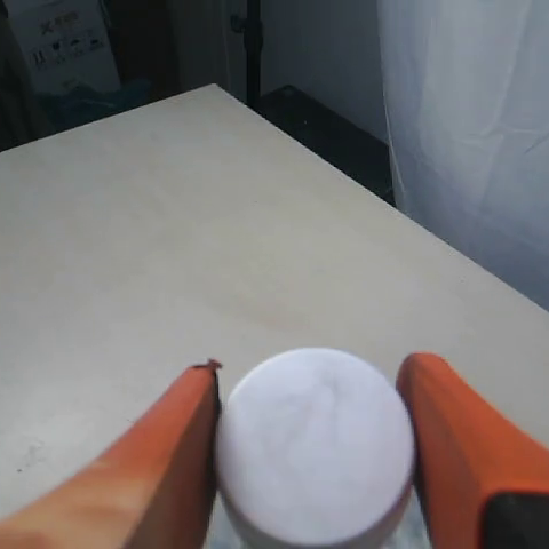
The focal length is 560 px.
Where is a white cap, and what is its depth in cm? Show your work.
Pixel: (316, 437)
Endpoints: (216, 448), (413, 448)
Apparent size = 413 - 216 = 197 px
Real size ≈ 3.3 cm
Depth = focal length · real size / apparent size = 560 · 3.3 / 197 = 9.4 cm
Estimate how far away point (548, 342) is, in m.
0.490
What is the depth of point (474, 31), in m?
0.528
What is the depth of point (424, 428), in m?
0.105
